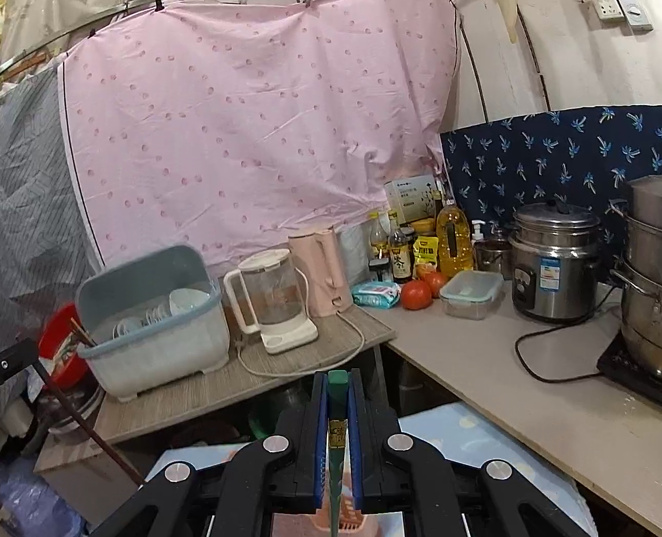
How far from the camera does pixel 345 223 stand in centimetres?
110.5

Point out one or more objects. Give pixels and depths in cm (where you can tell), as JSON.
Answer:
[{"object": "green chopstick", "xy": [335, 472]}, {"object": "curtain", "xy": [254, 128], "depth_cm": 89.0}, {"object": "wall cloth", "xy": [593, 148]}]

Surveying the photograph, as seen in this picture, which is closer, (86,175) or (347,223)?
(86,175)

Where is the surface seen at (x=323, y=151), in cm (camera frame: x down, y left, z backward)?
(-38.7, 2.7, -100.3)

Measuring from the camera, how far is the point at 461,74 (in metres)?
1.018

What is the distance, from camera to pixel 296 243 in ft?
2.797

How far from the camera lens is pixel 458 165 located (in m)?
1.130

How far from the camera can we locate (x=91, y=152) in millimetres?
696

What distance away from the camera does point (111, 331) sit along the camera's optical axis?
755 millimetres

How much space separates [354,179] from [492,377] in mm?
796

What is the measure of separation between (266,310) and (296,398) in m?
0.258

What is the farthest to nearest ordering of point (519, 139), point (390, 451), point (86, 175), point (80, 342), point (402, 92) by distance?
point (402, 92), point (519, 139), point (86, 175), point (80, 342), point (390, 451)

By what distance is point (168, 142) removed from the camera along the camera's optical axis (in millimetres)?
790

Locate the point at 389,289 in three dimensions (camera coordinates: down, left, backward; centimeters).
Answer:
(6.1, -17.6, -95.5)

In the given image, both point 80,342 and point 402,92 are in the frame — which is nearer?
point 80,342

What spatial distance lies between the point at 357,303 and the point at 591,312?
689 mm

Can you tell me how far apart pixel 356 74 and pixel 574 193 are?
80.4cm

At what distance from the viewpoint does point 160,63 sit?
71.2 centimetres
